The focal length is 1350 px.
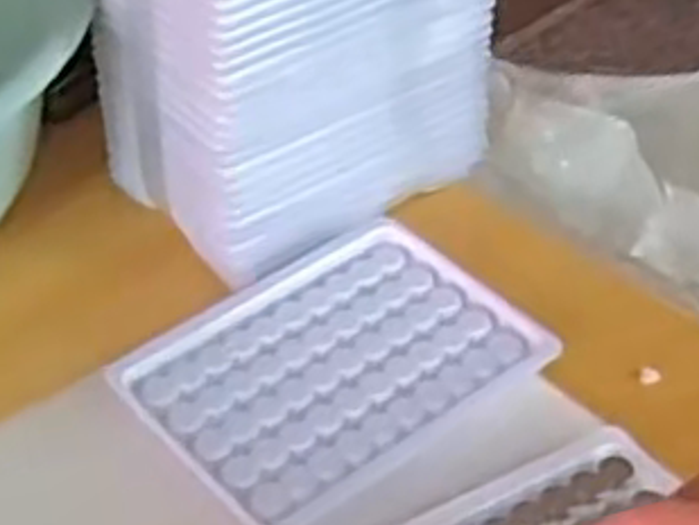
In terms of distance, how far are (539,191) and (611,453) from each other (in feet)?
0.771

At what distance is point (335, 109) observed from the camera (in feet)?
1.698

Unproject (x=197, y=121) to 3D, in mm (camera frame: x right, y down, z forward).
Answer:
(-55, -51, 487)

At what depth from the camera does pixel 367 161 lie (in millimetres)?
539

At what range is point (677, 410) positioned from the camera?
1.567 ft

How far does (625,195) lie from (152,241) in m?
0.223

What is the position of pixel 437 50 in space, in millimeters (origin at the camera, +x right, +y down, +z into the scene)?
(35, -83, 531)

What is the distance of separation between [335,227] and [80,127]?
0.124 metres

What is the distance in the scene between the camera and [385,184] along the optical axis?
54.8 centimetres

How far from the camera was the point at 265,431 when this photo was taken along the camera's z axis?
448 mm

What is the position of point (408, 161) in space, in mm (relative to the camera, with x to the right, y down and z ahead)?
(24, -41, 553)

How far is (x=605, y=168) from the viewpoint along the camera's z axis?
641 millimetres

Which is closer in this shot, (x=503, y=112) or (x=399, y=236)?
(x=399, y=236)

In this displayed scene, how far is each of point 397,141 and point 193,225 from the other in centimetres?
9.0

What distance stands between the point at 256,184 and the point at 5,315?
127 mm

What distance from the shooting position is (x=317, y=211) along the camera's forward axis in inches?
20.84

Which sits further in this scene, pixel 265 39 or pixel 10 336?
pixel 10 336

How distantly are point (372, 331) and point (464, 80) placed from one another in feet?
0.401

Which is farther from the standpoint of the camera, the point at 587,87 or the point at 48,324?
the point at 587,87

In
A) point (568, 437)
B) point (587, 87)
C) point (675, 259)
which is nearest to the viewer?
point (568, 437)

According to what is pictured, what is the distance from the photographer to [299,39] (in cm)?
48.7

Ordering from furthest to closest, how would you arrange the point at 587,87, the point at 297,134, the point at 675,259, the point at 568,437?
the point at 587,87 → the point at 675,259 → the point at 297,134 → the point at 568,437

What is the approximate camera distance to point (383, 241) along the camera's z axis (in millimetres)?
517
